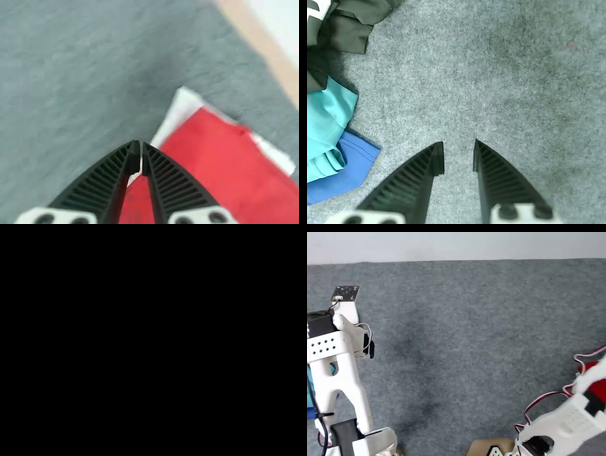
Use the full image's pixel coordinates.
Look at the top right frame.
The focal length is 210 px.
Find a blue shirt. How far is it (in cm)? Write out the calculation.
Pixel: (344, 173)
Edge pixels: (322, 200), (365, 140)
Span in the image = sqrt((365 - 322)^2 + (200 - 140)^2) = 74 px
Actual span: about 8.5 cm
Depth = focal length * actual span / span in the image = 210 * 8.5 / 74 = 24.1 cm
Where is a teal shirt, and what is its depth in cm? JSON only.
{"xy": [326, 121], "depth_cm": 21.0}
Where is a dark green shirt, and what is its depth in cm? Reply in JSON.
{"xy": [352, 23], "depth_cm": 19.9}
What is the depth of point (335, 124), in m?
0.22
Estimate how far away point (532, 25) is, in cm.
20.7
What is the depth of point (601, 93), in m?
0.22
